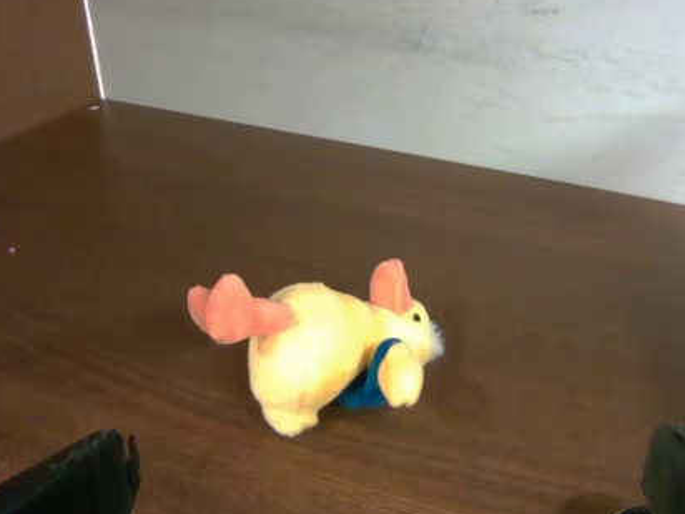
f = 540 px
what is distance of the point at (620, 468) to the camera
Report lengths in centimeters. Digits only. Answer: 28
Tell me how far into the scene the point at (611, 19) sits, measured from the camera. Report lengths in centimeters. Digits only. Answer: 50
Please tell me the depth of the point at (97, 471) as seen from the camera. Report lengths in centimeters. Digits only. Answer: 9
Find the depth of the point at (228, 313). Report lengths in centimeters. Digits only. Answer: 26
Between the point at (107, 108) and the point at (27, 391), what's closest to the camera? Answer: point at (27, 391)
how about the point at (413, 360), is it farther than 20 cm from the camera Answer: Yes.
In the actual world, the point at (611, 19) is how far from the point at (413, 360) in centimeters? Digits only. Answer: 42
